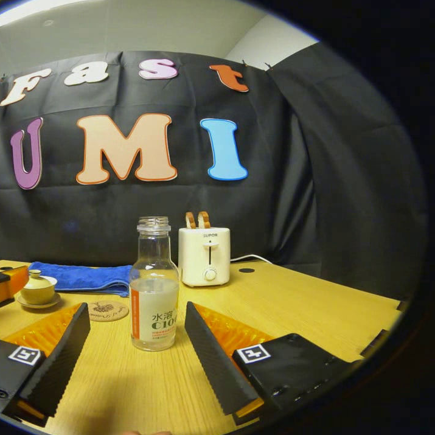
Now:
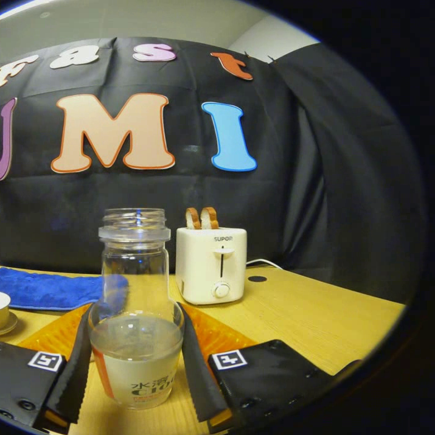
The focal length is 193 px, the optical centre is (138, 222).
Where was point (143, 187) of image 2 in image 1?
[152, 195]
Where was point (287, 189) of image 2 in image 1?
[276, 194]
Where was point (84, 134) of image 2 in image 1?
[102, 151]
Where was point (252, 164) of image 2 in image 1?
[243, 173]
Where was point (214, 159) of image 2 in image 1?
[210, 171]
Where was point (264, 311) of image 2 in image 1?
[245, 292]
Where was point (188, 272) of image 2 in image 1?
[185, 261]
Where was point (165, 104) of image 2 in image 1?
[168, 124]
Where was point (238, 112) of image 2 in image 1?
[233, 126]
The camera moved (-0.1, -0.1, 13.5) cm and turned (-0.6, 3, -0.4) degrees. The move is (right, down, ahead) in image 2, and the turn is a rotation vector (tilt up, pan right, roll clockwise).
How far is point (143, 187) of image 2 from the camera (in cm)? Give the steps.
Match in image 1: (152, 195)
Lens distortion: too large to triangulate
Depth ~ 54.3 cm
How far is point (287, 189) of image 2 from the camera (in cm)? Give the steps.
Match in image 1: (276, 194)
Lens distortion: too large to triangulate
Depth ~ 54.3 cm
